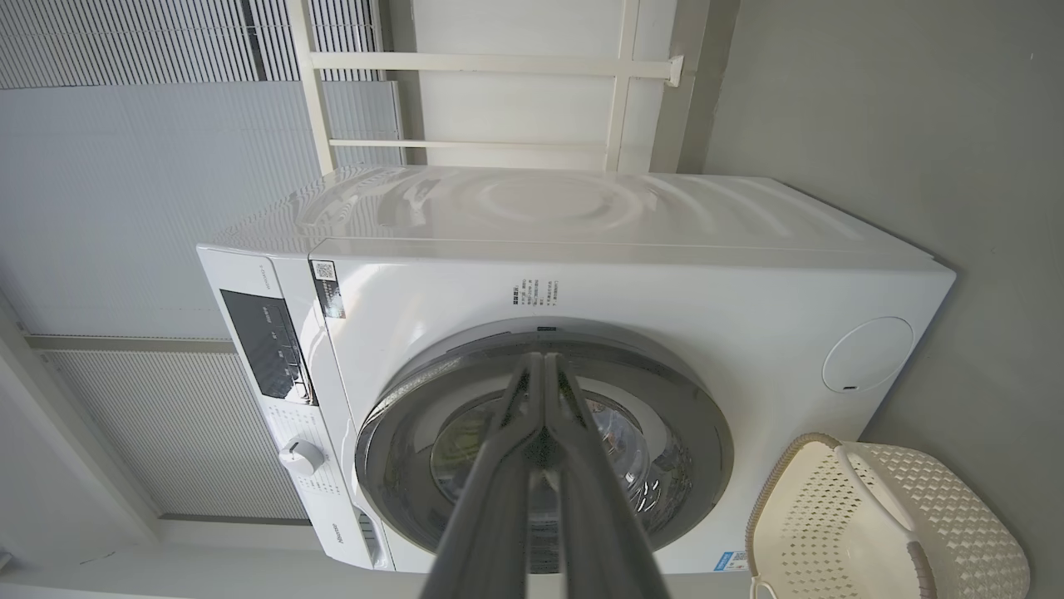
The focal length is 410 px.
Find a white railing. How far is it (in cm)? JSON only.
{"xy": [618, 67], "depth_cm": 101.0}
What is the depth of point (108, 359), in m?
1.49
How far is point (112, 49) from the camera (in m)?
1.02
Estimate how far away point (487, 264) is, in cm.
41.3
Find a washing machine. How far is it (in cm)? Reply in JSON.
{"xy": [733, 306], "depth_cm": 43.3}
